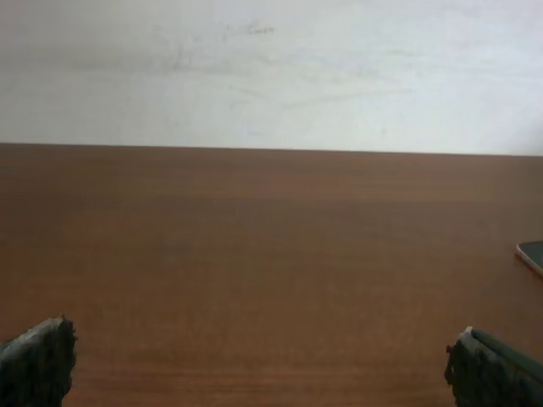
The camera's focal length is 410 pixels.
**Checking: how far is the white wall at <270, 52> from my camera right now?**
From the lens, the white wall at <270, 52> is about 55.1 cm away.

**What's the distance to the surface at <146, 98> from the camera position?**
The z-distance from the camera to the surface at <146, 98> is 58.9 cm.

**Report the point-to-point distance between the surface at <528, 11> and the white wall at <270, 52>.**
The 3D distance between the surface at <528, 11> and the white wall at <270, 52> comes to 33.1 cm.

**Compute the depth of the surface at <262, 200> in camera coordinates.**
From the viewpoint of this photo, the surface at <262, 200> is 48.7 cm away.

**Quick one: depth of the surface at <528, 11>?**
The z-distance from the camera to the surface at <528, 11> is 51.2 cm.

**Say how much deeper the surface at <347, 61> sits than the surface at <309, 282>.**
The surface at <347, 61> is more remote from the camera than the surface at <309, 282> by 18.8 cm.

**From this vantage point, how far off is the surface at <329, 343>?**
In camera coordinates, the surface at <329, 343> has a depth of 30.7 cm.

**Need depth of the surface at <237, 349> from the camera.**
The surface at <237, 349> is at a depth of 30.0 cm.

